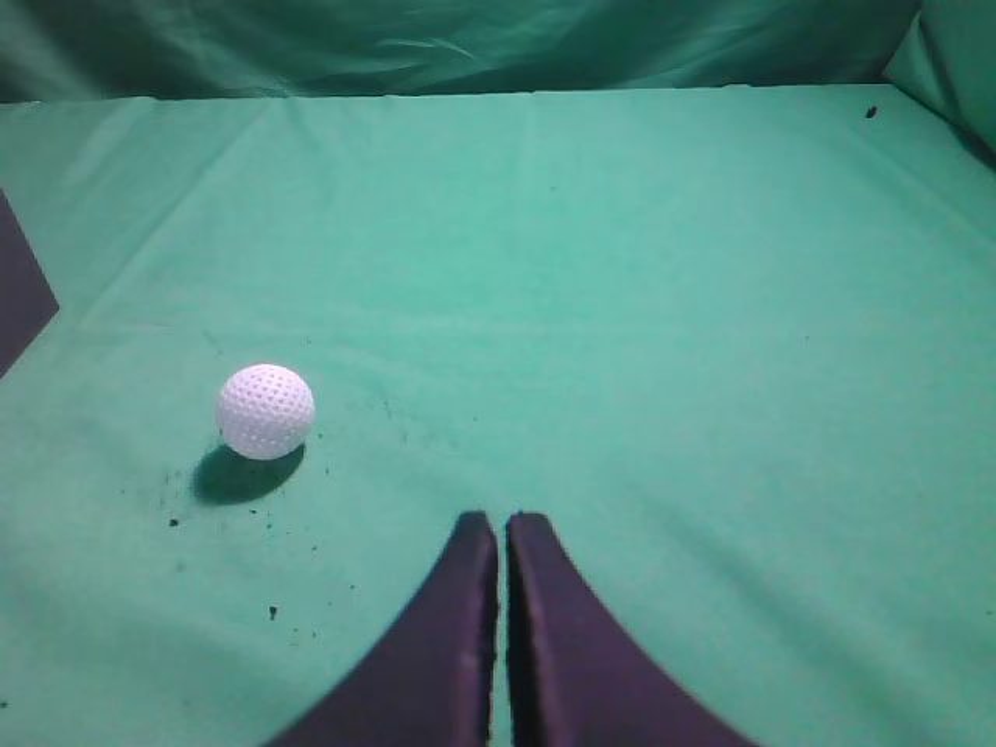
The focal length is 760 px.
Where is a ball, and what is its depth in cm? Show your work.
Pixel: (266, 411)
Edge pixels: (265, 364), (265, 459)
Size in the image = 459 - 364 = 95 px
True size ≈ 3.8 cm
Distance = focal length · true size / size in the image = 760 · 3.8 / 95 = 30.4 cm
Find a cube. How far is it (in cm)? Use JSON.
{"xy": [19, 304], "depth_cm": 39.6}
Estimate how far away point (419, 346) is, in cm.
38.0
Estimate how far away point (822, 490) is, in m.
0.29
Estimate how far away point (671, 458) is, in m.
0.31
